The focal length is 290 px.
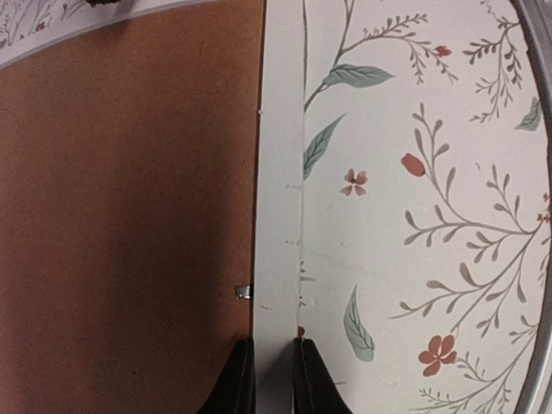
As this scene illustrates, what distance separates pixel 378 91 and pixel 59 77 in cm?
17.3

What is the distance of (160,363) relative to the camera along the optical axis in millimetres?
109

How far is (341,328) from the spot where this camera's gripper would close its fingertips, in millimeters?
28

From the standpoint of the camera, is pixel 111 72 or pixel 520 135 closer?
pixel 520 135

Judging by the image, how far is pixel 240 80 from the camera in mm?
118

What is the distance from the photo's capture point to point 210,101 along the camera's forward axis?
118 mm

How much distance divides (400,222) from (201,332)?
0.296 feet

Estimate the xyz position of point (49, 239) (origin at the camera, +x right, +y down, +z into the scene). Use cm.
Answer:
(-11.6, 1.9, 12.1)

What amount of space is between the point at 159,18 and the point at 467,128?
0.160 metres

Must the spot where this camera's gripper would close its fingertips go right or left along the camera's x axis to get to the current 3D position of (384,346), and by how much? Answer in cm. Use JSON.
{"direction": "right", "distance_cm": 4.4}

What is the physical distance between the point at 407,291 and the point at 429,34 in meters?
0.118

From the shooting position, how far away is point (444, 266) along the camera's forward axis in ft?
0.334

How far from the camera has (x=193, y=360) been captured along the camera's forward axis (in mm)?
108

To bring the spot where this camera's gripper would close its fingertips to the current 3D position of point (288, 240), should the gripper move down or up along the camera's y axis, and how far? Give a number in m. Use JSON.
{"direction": "up", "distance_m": 0.038}

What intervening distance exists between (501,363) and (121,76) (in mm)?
230

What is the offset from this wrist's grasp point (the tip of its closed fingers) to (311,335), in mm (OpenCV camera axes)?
(14, 0, 12)

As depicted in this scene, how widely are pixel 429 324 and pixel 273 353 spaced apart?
66 mm

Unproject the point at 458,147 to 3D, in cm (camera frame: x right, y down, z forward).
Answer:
(7.8, -2.3, 10.5)

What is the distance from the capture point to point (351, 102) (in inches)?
4.42

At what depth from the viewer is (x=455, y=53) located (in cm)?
10.9

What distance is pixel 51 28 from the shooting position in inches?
5.49

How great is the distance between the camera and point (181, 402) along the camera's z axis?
0.350 ft

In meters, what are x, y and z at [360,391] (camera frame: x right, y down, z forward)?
(0.036, 0.077, 0.100)
